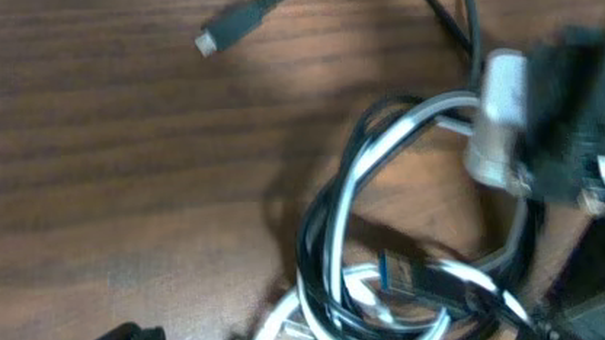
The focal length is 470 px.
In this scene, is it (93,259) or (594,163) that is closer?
(594,163)

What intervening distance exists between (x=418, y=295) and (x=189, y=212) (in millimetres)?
91

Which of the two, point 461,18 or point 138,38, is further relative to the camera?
point 461,18

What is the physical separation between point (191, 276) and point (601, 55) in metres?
0.14

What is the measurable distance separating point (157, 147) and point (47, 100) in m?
0.04

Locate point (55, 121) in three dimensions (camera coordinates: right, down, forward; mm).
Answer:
(-84, -16, 169)

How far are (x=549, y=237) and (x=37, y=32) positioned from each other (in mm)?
234

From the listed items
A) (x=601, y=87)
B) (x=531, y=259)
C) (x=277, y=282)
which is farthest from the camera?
(x=531, y=259)

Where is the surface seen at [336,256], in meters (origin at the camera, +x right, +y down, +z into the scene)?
(0.013, 0.031, 0.168)

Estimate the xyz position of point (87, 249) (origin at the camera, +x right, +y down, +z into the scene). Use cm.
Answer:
(-7.2, 2.7, 16.5)

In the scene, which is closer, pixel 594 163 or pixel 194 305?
pixel 594 163

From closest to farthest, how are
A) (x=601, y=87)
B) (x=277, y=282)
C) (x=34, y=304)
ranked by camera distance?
(x=601, y=87) → (x=34, y=304) → (x=277, y=282)

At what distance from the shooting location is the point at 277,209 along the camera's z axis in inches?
7.33

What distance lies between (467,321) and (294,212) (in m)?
0.09

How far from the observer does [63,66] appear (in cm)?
17.3

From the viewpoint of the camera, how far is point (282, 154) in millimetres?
191

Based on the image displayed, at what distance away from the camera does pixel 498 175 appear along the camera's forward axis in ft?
0.42

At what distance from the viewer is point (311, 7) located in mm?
206

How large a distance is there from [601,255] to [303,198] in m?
0.11

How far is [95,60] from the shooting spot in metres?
0.18

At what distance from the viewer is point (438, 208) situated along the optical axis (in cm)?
20.8

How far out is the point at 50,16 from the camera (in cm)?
17.5

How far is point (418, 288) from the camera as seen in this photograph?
17.7 centimetres
